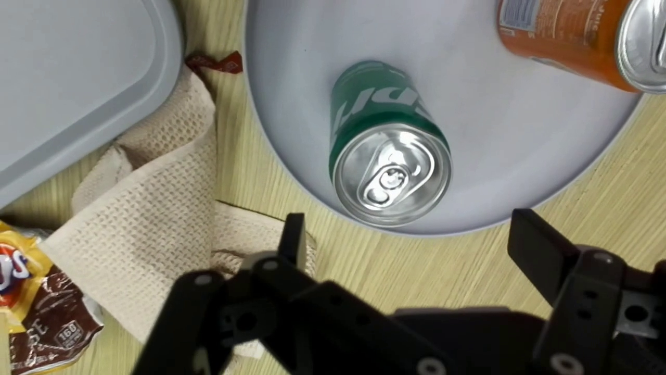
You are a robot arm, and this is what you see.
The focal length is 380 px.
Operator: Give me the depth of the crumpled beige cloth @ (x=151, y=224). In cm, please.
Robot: It's 24.2 centimeters away.
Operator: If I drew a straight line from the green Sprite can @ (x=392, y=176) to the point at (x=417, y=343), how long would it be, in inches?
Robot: About 4.0 inches apart.
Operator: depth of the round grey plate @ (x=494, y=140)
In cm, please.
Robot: I'd say 27.8 centimeters.
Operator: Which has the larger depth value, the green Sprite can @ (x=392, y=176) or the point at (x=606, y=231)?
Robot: The point at (x=606, y=231) is deeper.
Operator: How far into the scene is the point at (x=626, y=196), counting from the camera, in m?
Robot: It's roughly 0.311 meters from the lens.
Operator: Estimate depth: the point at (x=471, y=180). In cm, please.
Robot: The camera is 29.4 centimeters from the point at (x=471, y=180).
